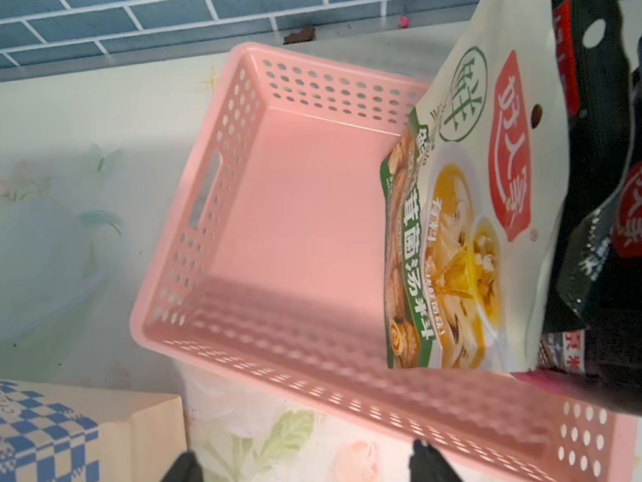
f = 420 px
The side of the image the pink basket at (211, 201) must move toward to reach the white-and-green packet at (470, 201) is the right.
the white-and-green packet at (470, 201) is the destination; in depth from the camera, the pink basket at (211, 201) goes closer
